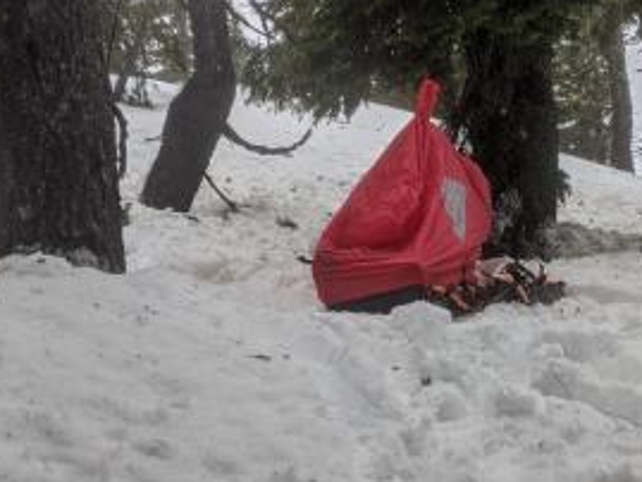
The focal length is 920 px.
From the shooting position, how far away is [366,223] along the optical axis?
6745 mm

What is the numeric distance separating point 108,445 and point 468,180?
4.06 metres

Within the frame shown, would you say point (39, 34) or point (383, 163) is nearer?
point (39, 34)

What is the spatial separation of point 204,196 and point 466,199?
4.52 meters

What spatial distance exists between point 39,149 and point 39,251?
60 centimetres

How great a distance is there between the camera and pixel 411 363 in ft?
17.6

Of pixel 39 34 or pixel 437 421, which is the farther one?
pixel 39 34

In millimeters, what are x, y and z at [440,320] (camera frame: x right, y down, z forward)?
(763, 503, 5842)

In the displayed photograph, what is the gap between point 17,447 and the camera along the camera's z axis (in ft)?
11.9

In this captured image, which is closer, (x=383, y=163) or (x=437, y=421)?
(x=437, y=421)

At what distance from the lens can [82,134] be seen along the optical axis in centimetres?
572

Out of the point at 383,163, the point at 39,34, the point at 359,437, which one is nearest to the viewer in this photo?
the point at 359,437

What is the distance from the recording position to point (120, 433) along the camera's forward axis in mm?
3930

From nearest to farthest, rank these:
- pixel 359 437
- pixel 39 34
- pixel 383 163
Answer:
pixel 359 437
pixel 39 34
pixel 383 163

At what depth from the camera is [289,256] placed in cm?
856

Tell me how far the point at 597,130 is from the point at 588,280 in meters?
20.4

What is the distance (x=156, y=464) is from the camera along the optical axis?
3.75m

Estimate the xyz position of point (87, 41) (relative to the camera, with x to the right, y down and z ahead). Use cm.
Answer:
(-143, -124, 587)

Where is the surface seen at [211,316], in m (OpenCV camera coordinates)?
(-0.63, 0.43, 5.59)

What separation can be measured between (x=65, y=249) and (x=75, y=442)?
2118mm

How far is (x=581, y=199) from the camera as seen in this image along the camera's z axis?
528 inches

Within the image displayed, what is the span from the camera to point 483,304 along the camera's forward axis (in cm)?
632

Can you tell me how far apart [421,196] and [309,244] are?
2.56 m
